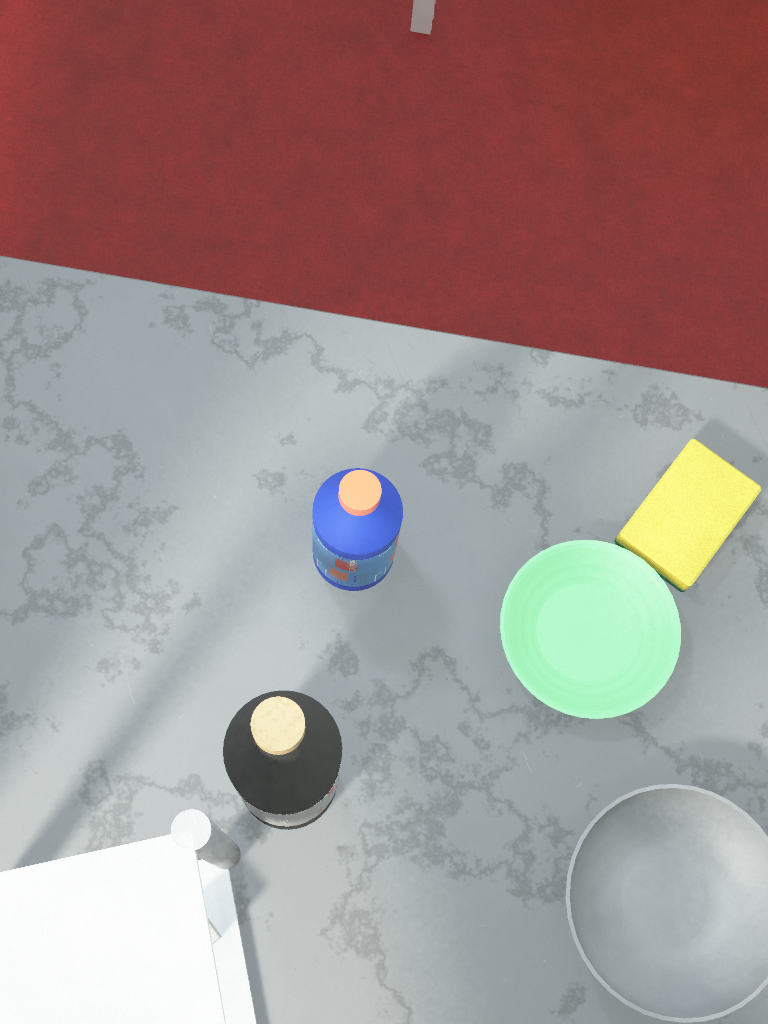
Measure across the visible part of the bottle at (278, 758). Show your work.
Actual size ≈ 7.4 cm
Opposite edges: (223, 749), (339, 768)
Apparent size = √((339 − 223)² + (768 − 749)²) = 118 px
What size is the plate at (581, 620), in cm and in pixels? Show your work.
Actual size ≈ 14.4 cm
Opposite edges: (525, 564), (655, 694)
Apparent size = √((655 − 525)² + (694 − 564)²) = 184 px
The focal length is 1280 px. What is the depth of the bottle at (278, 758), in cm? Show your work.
Depth = focal length × actual size / apparent size = 1280 × 7.4 / 118 = 80.3 cm
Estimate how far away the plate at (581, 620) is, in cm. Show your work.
Depth = focal length × actual size / apparent size = 1280 × 14.4 / 184 = 100.2 cm
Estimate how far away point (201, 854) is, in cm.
73.8
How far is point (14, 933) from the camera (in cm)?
67.5
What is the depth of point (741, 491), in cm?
105.9
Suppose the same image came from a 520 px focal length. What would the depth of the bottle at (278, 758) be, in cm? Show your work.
Depth = focal length × actual size / apparent size = 520 × 7.4 / 118 = 32.6 cm
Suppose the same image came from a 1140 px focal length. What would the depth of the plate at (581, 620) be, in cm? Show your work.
Depth = focal length × actual size / apparent size = 1140 × 14.4 / 184 = 89.2 cm
